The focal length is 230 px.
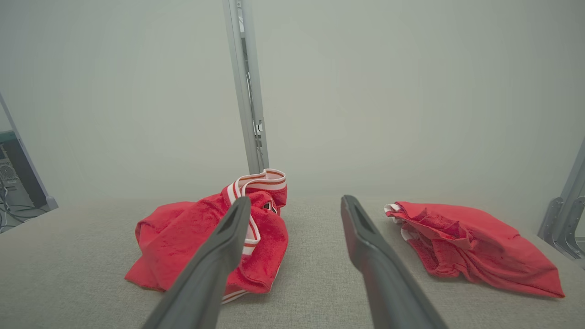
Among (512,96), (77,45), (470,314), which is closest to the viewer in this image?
(470,314)

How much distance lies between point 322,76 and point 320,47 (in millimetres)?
80

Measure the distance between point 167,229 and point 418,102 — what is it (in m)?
0.697

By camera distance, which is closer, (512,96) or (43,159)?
(512,96)

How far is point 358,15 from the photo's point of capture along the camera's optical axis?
1.989ft

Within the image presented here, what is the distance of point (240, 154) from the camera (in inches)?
31.26

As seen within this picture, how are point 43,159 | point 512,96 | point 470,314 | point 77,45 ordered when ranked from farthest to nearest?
point 43,159 > point 77,45 > point 512,96 > point 470,314

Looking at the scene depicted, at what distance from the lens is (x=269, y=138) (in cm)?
77.1

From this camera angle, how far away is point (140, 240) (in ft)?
0.909

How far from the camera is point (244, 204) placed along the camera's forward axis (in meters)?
0.099

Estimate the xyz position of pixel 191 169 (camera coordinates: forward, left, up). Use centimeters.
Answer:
(83.6, 37.1, -1.7)

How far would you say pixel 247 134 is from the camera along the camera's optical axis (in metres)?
0.769

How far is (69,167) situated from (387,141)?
48.38 inches

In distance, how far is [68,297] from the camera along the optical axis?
26.1cm

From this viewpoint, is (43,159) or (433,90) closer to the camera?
(433,90)

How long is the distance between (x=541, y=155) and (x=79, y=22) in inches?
58.93

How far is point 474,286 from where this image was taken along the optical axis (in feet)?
0.817

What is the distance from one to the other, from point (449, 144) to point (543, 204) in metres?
0.384

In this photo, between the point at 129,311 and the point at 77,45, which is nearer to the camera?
the point at 129,311

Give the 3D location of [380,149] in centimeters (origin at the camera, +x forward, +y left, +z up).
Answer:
(72.3, -28.0, 4.9)

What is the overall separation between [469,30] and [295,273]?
2.406ft

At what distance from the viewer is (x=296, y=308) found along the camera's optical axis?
23.6cm

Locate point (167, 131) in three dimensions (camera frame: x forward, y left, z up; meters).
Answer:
(0.794, 0.438, 0.116)
